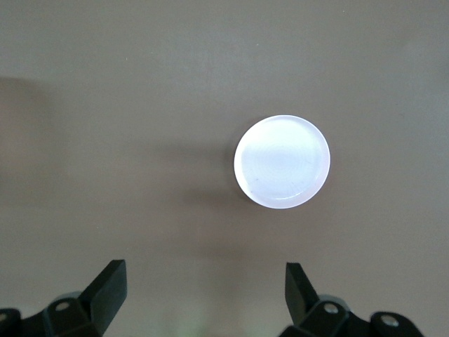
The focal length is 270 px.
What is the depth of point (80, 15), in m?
0.48
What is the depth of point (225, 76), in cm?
50.6
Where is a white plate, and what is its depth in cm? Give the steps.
Location: (283, 156)
Edge pixels: (234, 161), (329, 161)
Size in pixels = 329 - 234 = 95 px
Actual size ~ 18.4 cm
Distance from the camera = focal length * actual size / size in pixels = 270 * 18.4 / 95 = 52.3 cm
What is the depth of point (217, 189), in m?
0.55
